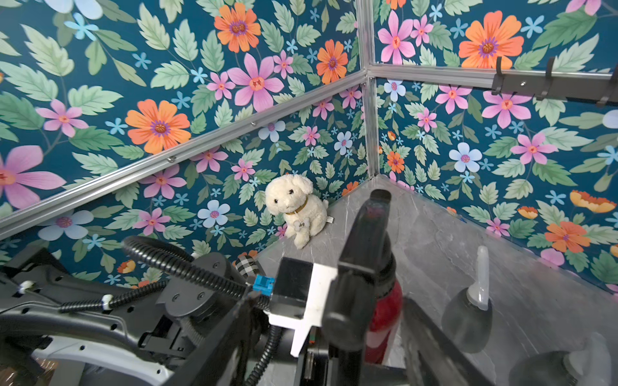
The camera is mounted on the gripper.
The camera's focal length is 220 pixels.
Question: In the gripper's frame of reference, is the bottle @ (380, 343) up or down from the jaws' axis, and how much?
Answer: Down by 3.1 inches

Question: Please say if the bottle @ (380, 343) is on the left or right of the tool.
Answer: Right

